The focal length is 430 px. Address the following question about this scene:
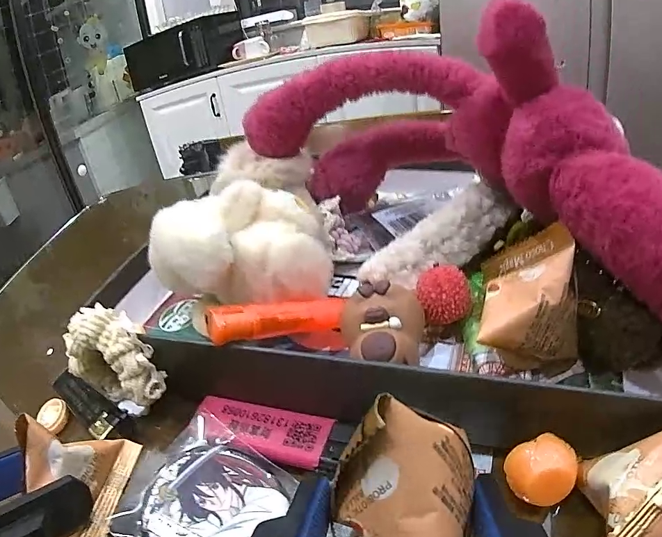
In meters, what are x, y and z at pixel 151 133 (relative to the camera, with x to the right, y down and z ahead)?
(-0.864, -0.684, 1.861)

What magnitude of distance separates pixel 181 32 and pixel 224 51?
22.7 centimetres

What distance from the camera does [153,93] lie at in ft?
5.68

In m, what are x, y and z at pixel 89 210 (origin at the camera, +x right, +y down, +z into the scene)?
(-0.347, -0.102, 0.543)

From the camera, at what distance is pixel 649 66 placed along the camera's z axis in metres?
0.81

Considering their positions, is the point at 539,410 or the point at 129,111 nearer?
the point at 539,410

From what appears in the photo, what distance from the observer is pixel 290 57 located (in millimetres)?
1527

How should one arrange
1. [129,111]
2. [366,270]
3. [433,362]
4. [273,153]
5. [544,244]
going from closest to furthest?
[544,244] → [433,362] → [366,270] → [273,153] → [129,111]

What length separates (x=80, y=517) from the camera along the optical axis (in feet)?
0.38

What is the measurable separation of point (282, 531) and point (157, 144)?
2107 millimetres

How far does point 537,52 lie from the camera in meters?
0.14

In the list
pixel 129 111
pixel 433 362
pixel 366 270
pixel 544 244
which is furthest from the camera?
pixel 129 111

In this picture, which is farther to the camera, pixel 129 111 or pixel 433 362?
pixel 129 111

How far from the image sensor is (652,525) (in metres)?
0.08

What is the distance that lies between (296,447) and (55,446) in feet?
0.32

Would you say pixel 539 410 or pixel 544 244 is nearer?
pixel 539 410

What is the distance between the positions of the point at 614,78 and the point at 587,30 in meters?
0.15

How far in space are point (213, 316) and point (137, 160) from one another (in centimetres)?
220.6

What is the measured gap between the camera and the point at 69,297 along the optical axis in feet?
1.10

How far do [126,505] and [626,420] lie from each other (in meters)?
0.19

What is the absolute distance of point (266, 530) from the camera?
8.1 centimetres

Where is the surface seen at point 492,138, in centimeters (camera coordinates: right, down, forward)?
(7.2, -6.4, 18.5)

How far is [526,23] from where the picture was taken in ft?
0.46
